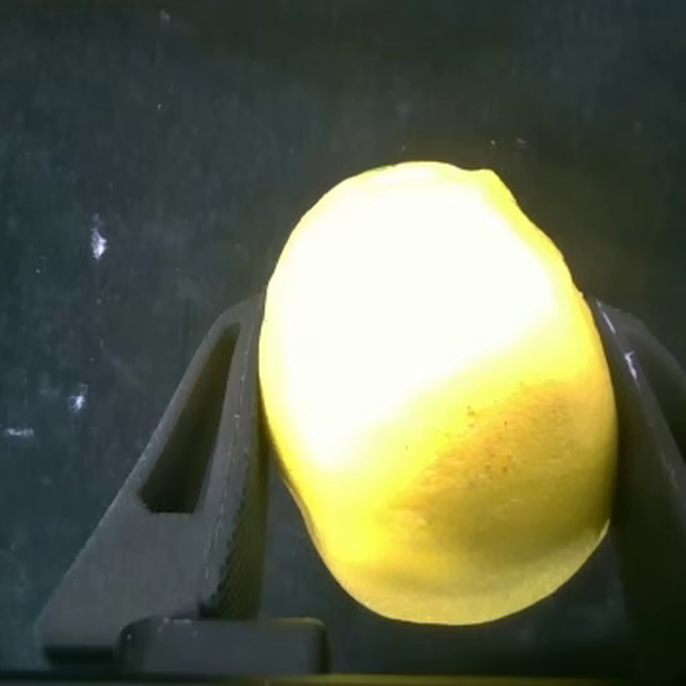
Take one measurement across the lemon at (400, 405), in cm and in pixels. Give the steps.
Actual size ≈ 5.7 cm
Endpoints: (277, 449), (597, 337)
Apparent size = √((597 - 277)² + (449 - 337)²) = 339 px
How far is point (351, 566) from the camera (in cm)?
10.7
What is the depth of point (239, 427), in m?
0.103
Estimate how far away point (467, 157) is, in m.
0.125
